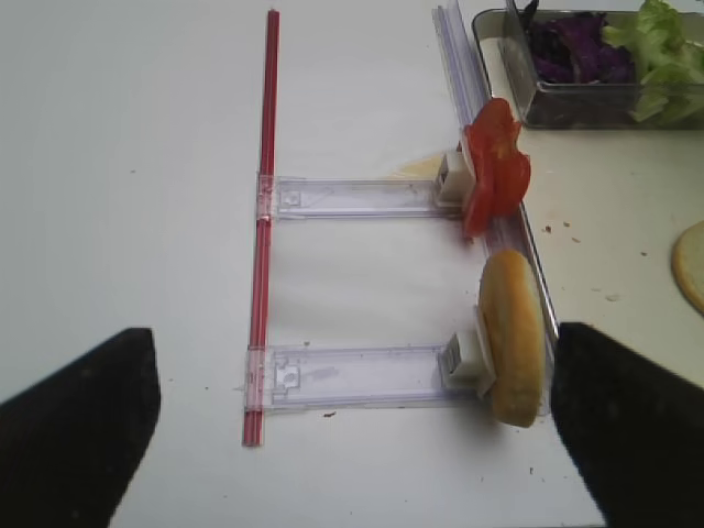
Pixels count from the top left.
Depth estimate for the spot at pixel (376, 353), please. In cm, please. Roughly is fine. About 33 cm.
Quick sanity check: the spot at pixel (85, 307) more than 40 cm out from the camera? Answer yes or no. No.
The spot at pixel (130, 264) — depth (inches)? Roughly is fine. About 14 in.
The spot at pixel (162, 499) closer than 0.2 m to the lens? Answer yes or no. No.
